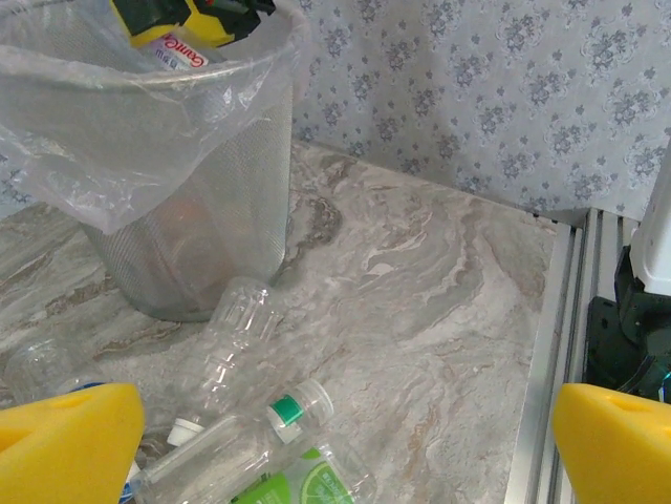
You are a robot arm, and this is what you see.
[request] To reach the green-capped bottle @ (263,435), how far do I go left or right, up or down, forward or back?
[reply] 7.4 centimetres to the left / 23.9 centimetres down / 19.5 centimetres forward
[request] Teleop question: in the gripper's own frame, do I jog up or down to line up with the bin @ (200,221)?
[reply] down
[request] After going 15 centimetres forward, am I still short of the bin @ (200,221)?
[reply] yes
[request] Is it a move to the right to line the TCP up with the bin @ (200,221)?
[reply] no
